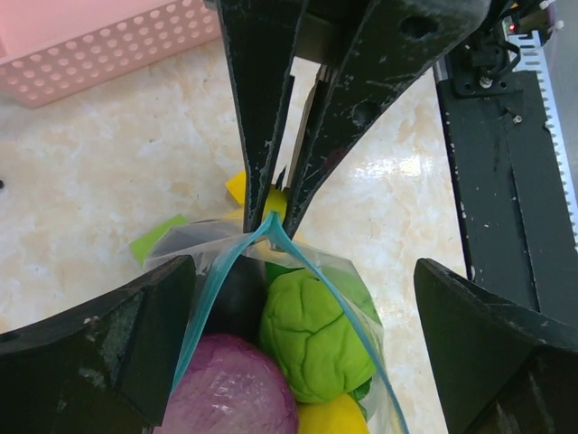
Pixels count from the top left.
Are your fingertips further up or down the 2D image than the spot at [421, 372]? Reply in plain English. In the 2D image, the fingertips appear further up.
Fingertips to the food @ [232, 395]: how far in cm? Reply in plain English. About 6 centimeters.
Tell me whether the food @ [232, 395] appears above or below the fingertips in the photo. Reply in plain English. The food @ [232, 395] appears below the fingertips in the photo.
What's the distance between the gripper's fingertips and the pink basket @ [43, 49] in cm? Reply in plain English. The fingertips are 31 centimeters from the pink basket.
